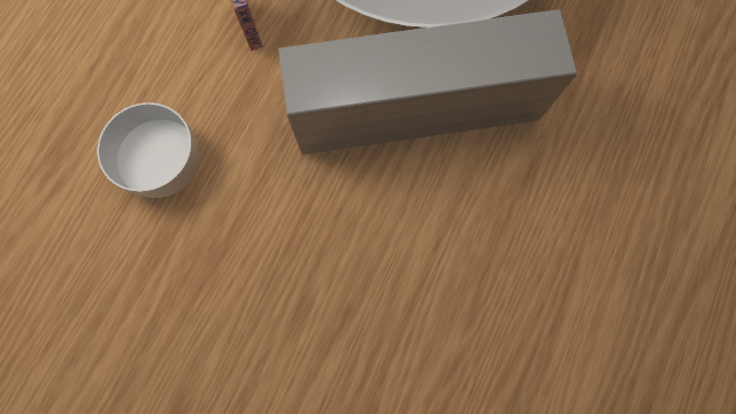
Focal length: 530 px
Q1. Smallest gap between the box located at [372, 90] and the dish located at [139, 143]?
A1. ~6.8cm

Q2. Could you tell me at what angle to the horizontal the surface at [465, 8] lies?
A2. ~40 degrees

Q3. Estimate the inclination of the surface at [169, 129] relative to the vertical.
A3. ~90 degrees

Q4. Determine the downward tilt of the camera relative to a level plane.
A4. ~77 degrees

